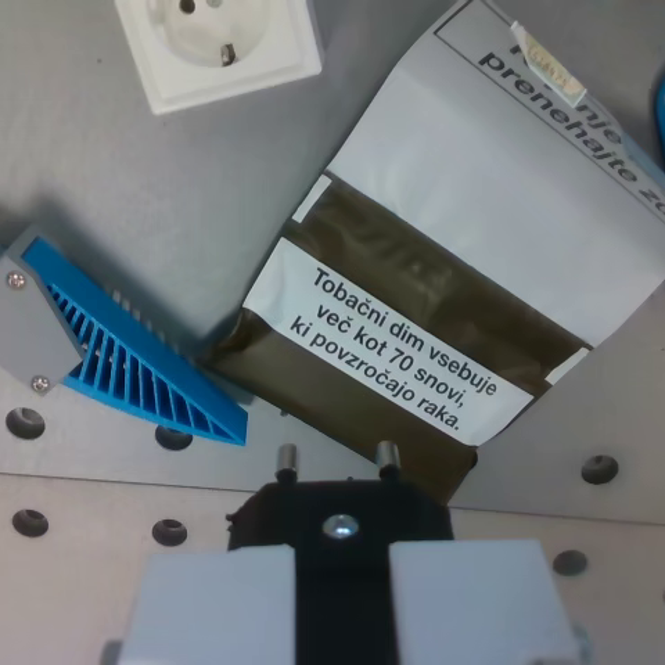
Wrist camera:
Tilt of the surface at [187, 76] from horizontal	2°
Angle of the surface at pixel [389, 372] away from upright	85°
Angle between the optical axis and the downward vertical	27°
